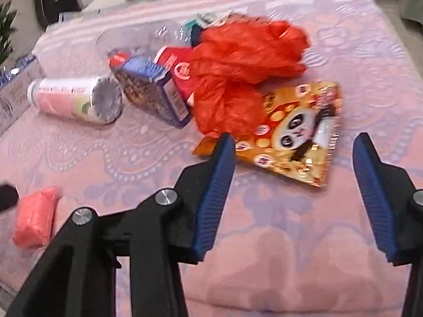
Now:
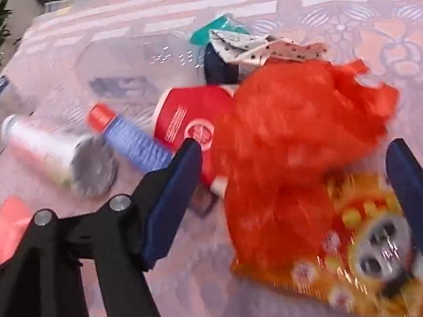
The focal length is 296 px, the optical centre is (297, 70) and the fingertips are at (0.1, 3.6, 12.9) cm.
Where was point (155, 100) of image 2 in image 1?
[155, 54]
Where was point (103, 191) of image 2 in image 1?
[110, 120]
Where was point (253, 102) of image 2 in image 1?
[213, 36]
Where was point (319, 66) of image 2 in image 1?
[261, 21]
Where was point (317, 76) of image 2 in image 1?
[258, 24]
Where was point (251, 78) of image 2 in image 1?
[216, 28]
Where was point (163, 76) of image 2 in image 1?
[162, 45]
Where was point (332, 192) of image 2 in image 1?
[267, 103]
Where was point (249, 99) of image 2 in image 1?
[211, 35]
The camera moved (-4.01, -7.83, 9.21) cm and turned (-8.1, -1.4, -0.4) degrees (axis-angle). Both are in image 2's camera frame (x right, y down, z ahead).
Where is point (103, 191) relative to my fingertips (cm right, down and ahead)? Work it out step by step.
Same point in image 1: (110, 120)
Lens distortion: too large to triangulate
Estimated depth ≈ 17.4 cm
Right of the camera ≈ -14.7 cm
Down from the camera ≈ 9.2 cm
Offset = (right, down, depth) − fingertips = (-14.7, 9.2, 17.4) − (0.1, 3.6, 12.9) = (-14.8, 5.6, 4.5) cm
If I closed now, would that point be between the fingertips? no
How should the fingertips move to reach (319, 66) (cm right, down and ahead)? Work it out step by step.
Same point in image 1: (261, 21)
Lens distortion: small
With the camera's turn undone = (261, 21) rotated by (8.1, 1.4, 0.4) degrees = (268, -23)
Parallax in y = -23 − 66 = -89 px
Pixels from centre = -23 − 70 = -93 px
Depth = (focal length × move down − pixels from centre × move ahead) ÷ parallax = (296 × (-7.83) − (-93) × 9.21) ÷ (-89) = (-2317.68 − (-856.53)) ÷ (-89) = -1461.15 ÷ (-89) = 16.4 cm
Right of the camera = (x − centre x) × depth ÷ focal length = (319 − 297) × 16.4 ÷ 296 = 1.2 cm
Down from the camera = (y − centre y) × depth ÷ focal length = (66 − 70) × 16.4 ÷ 296 = -0.2 cm
Offset = (right, down, depth) − fingertips = (1.2, -0.2, 16.4) − (0.1, 3.6, 12.9) = (1.1, -3.8, 3.5) cm
If I closed now, would that point be between the fingertips? no
